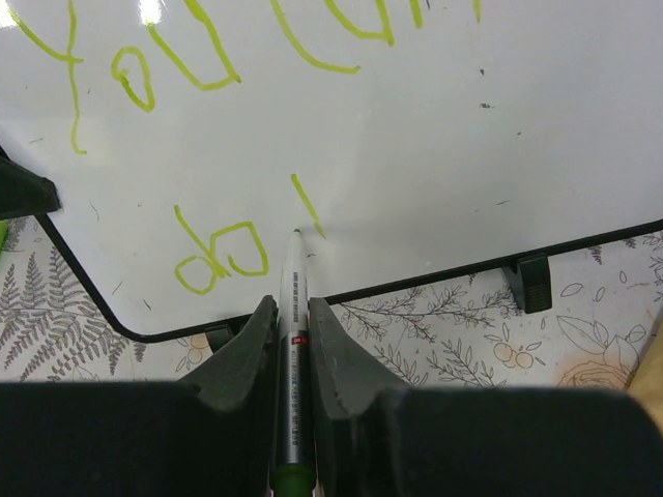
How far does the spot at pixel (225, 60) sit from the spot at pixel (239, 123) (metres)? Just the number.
0.025
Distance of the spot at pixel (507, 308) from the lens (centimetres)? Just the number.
24.6
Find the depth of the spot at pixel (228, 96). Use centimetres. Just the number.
18.1
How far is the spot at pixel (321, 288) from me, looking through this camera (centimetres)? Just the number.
23.3
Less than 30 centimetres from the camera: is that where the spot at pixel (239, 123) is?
Yes.
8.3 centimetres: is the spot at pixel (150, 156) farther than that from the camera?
Yes.
